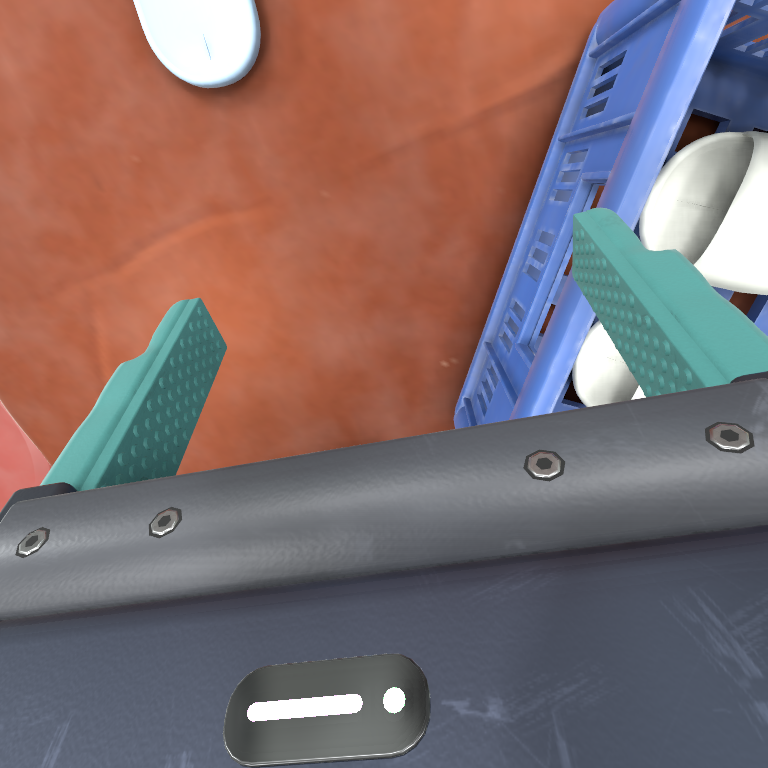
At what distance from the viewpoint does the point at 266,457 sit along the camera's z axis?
1.472 ft

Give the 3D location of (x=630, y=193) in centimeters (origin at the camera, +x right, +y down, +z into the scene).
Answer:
(9.8, -7.6, 19.6)

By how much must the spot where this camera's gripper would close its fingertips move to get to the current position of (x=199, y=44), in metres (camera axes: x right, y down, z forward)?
(-0.120, -0.191, 0.170)

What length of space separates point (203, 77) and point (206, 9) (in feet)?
0.13

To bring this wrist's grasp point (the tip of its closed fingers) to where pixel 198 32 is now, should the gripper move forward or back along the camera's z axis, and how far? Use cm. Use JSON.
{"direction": "forward", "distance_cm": 16.8}

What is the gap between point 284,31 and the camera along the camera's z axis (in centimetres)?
32.5

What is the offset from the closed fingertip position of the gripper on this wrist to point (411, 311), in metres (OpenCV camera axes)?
(0.022, -0.028, 0.242)

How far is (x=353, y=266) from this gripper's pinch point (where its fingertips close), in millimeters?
240

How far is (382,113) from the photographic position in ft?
1.12

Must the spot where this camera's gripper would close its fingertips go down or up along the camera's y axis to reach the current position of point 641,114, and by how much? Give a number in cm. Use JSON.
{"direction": "up", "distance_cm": 8.0}

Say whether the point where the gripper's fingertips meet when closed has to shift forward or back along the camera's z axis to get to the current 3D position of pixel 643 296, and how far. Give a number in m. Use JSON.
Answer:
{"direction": "back", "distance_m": 0.049}

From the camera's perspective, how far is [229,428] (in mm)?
439

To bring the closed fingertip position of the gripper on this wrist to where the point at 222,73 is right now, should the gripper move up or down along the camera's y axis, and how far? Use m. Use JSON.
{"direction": "up", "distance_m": 0.173}

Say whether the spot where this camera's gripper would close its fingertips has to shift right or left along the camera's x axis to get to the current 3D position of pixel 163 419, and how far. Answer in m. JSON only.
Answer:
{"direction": "left", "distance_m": 0.054}

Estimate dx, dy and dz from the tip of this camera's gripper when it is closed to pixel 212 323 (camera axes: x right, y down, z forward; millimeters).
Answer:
(-54, 11, 6)

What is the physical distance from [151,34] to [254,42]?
67 mm

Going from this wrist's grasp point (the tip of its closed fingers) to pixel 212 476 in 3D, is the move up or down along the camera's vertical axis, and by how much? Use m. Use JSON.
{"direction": "down", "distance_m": 0.043}

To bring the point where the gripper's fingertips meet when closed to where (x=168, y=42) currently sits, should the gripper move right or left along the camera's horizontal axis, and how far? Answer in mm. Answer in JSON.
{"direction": "left", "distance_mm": 140}

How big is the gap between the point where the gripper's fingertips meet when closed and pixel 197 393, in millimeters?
63

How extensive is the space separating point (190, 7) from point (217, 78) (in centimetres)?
4.3
